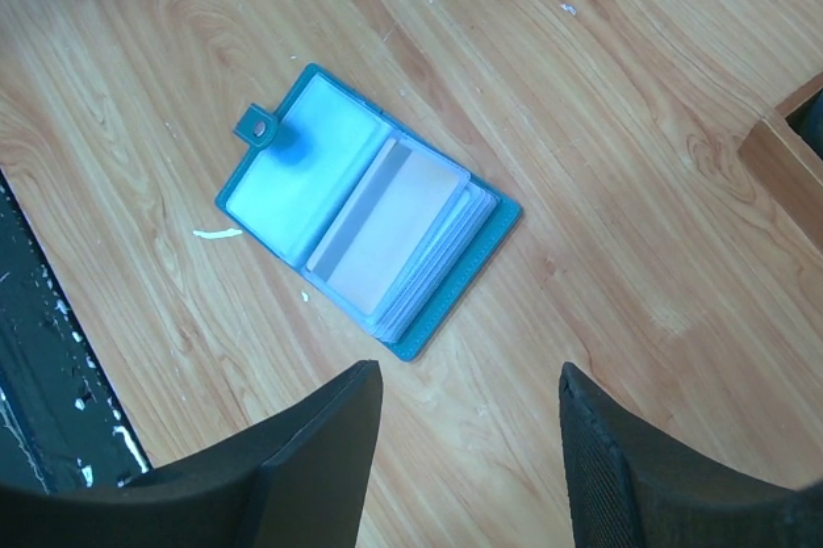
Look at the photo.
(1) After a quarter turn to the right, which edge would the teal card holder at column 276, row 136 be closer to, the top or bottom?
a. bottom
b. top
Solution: b. top
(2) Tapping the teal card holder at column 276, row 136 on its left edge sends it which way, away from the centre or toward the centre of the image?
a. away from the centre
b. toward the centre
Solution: b. toward the centre
